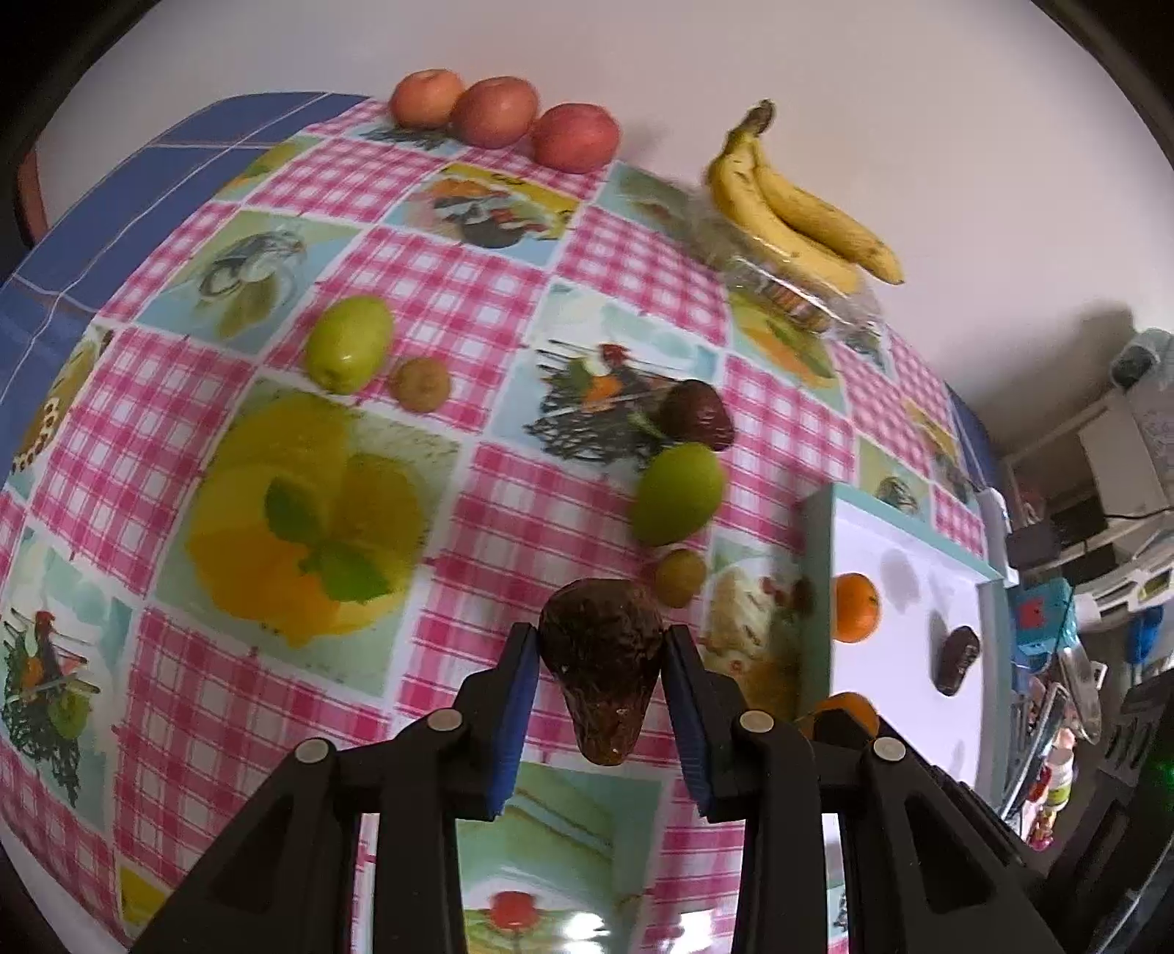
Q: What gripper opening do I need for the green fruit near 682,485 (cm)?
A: About 3.5 cm.
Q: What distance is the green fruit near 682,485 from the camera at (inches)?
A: About 7.4 in.
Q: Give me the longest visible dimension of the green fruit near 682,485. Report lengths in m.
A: About 0.052 m.
